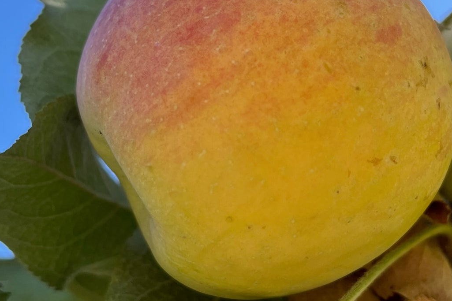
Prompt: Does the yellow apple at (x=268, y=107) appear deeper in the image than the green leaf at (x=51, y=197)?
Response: No.

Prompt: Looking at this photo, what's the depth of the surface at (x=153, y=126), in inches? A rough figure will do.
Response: ~7 in.

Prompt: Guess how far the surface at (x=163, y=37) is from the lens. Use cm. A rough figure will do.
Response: ~18 cm.

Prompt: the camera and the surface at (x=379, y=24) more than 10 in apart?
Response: No.

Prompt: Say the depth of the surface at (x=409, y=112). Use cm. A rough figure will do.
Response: ~18 cm.

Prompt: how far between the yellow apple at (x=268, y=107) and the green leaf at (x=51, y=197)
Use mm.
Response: ~75 mm.

